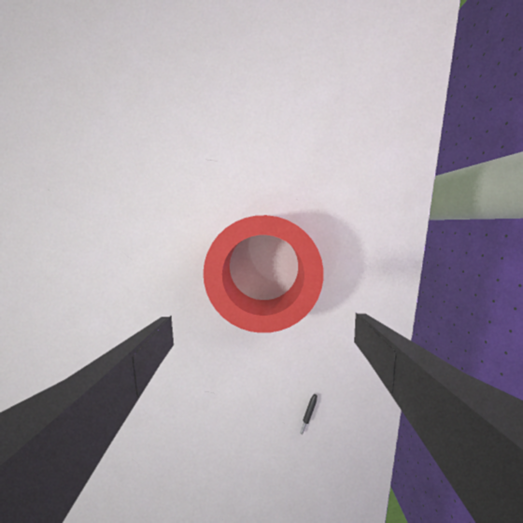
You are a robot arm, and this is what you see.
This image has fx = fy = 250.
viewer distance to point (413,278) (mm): 273
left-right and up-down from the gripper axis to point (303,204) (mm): 43 right and 73 up
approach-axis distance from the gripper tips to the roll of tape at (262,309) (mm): 112
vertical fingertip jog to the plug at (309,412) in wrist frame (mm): 168 down
